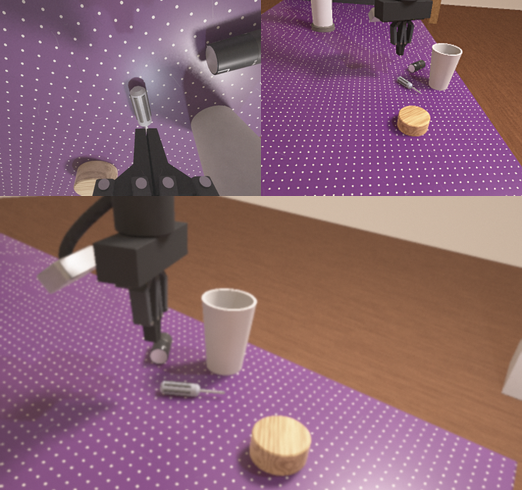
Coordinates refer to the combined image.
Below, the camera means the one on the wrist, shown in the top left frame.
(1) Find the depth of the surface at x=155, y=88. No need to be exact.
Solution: 17 centimetres
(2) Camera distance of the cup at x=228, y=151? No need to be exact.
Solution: 14 centimetres
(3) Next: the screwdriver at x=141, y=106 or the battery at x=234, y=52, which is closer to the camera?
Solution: The battery
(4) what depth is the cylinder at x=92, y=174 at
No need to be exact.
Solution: 23 centimetres
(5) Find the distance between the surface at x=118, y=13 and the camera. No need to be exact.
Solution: 13 centimetres
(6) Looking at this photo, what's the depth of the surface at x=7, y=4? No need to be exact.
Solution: 12 centimetres
